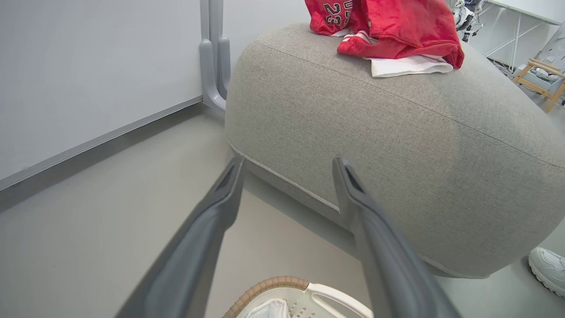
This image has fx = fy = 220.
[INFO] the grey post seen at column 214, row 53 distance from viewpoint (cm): 62
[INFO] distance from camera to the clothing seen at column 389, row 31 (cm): 27
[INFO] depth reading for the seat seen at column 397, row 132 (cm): 29
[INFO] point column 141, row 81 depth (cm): 48
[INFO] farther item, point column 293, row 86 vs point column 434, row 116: point column 293, row 86
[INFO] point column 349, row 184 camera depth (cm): 9
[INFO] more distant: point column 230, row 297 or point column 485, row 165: point column 230, row 297
